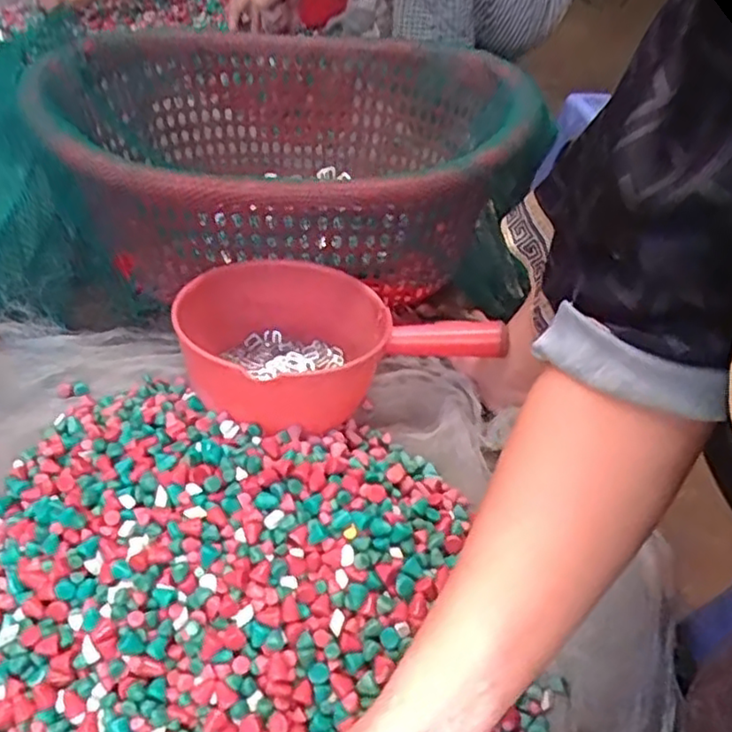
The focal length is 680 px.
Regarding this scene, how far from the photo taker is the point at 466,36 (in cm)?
109.9

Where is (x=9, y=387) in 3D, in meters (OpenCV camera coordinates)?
(-0.333, 0.020, 0.624)

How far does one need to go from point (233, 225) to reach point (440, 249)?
0.729 ft

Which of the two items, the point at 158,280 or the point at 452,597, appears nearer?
the point at 452,597

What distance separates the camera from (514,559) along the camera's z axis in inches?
13.12

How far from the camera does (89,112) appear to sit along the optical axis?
2.512 feet

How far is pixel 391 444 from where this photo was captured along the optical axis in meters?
0.622

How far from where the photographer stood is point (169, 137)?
87.2cm

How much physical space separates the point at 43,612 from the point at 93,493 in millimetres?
92

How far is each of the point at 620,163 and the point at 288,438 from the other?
0.360 meters

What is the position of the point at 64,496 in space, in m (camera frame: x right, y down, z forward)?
(-0.240, 0.104, 0.532)

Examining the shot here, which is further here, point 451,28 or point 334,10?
point 334,10

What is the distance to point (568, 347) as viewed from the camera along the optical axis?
33.6 centimetres

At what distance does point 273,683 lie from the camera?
45.1 centimetres

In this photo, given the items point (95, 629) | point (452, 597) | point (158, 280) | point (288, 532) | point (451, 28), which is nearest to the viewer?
point (452, 597)

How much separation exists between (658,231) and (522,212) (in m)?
0.271

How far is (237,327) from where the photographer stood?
2.259 ft

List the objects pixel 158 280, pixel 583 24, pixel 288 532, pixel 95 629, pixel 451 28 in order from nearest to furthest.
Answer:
pixel 95 629, pixel 288 532, pixel 158 280, pixel 451 28, pixel 583 24

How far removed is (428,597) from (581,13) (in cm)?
164.4

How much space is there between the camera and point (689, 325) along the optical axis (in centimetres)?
29.3

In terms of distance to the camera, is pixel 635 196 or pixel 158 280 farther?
pixel 158 280

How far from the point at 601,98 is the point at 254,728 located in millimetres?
1035

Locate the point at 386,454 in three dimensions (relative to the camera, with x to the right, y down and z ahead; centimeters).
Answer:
(1.8, 8.0, 61.2)
